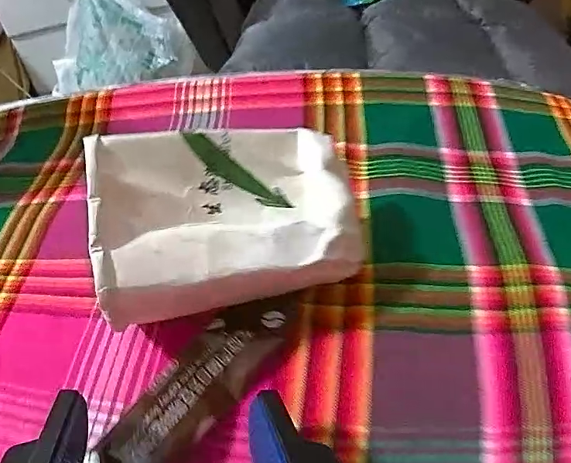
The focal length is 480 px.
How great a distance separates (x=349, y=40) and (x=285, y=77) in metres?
0.20

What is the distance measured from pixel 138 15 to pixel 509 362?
719mm

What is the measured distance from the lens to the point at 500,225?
0.19m

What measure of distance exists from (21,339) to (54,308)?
19mm

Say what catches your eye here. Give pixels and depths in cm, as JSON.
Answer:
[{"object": "brown snack wrapper", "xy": [186, 394], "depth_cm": 12.9}, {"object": "plaid tablecloth", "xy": [482, 315], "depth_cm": 15.7}]

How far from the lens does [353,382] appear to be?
144mm

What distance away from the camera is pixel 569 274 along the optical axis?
16.6 cm

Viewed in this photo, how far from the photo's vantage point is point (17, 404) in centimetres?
14.1

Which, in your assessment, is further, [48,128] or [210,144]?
[48,128]

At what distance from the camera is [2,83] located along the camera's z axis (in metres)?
0.76

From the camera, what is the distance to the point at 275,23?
46.2cm

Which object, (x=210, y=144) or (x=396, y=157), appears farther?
(x=396, y=157)

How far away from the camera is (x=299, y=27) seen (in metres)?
0.45

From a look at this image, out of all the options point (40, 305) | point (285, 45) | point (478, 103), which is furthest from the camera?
point (285, 45)

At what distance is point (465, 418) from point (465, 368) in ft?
0.06

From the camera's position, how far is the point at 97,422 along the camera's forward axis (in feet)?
0.45

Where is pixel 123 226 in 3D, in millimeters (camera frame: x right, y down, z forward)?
(-47, -2, 133)

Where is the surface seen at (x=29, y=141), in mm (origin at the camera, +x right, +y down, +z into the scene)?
(-156, -61, 263)
